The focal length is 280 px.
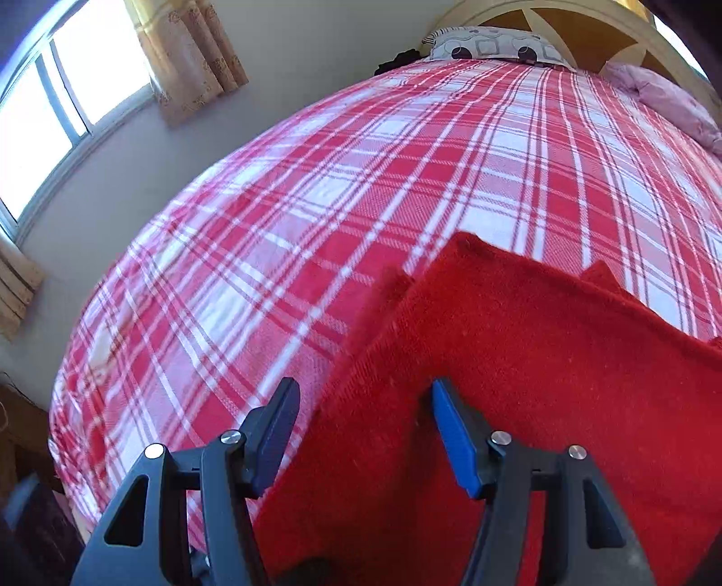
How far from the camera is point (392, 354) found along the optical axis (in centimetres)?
13.0

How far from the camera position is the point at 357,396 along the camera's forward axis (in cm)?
12.2

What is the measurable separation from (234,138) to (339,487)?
1.43m

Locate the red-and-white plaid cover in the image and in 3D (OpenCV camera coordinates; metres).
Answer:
(361,189), at (-0.003, -0.120, 0.259)

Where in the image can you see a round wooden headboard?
(563,27)

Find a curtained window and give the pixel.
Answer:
[67, 90]

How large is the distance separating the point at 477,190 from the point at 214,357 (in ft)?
0.86

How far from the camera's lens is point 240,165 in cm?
38.6

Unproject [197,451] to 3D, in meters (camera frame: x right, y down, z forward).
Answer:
(-0.052, 0.045, 0.067)

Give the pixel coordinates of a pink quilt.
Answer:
(667, 99)

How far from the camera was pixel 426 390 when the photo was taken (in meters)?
0.12

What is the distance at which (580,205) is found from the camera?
0.592 ft

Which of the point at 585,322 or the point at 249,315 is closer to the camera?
the point at 585,322

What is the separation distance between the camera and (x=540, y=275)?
138mm

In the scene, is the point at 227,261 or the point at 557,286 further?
the point at 227,261

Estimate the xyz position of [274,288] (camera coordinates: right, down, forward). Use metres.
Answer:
(-0.071, -0.017, 0.211)

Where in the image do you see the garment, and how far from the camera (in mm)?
(541, 360), 117 mm

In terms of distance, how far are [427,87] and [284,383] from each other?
2.124 feet

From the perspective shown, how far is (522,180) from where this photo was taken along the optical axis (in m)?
0.21

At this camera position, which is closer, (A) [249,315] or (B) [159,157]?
(A) [249,315]

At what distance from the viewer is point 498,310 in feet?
0.45

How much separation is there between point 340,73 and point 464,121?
4.937 ft

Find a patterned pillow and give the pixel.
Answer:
[491,45]
